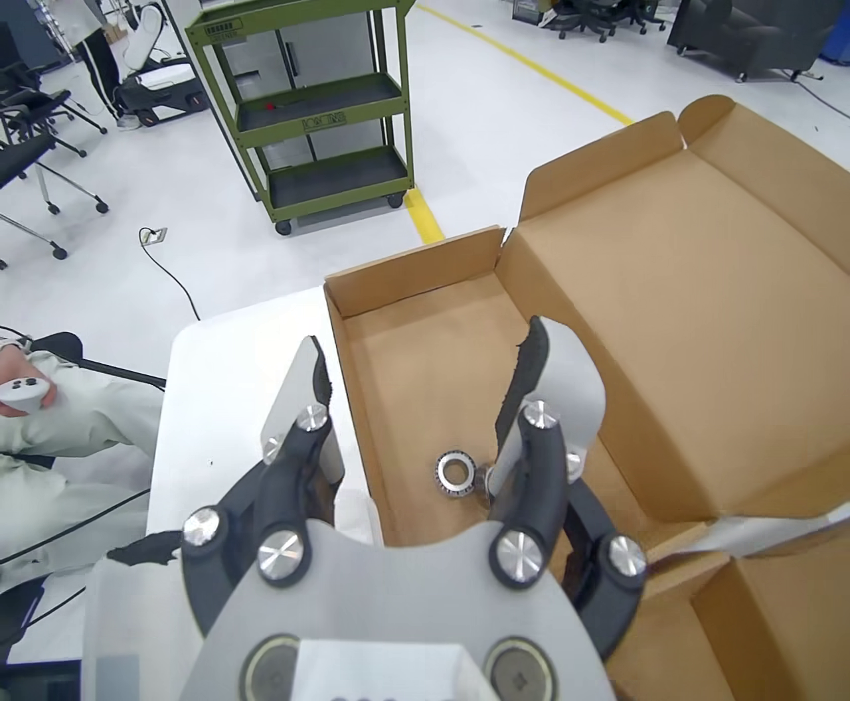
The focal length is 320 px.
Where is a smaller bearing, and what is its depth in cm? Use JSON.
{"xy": [465, 488], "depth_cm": 25.8}
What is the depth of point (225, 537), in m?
0.066
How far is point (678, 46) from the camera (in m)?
2.175
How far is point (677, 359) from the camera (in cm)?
23.2
